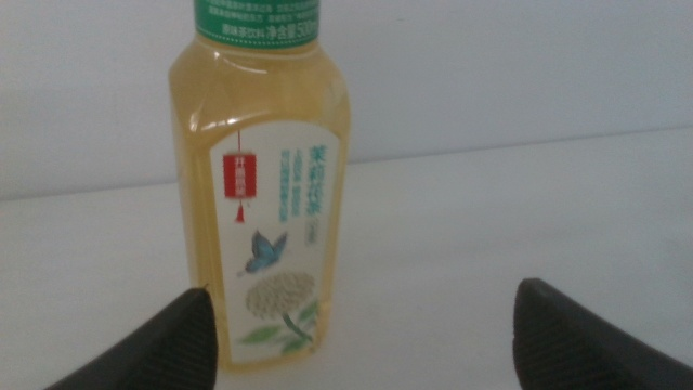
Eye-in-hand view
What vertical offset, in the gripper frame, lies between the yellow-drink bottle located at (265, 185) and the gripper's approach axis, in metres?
Looks like 0.010 m up.
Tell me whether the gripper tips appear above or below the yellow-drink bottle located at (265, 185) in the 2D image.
The gripper tips appear below the yellow-drink bottle located at (265, 185) in the 2D image.
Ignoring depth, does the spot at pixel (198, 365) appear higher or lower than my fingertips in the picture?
The spot at pixel (198, 365) is lower in the picture.
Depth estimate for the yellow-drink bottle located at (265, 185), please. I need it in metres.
Close to 0.181 m.
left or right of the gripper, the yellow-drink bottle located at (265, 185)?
I'm going with left.
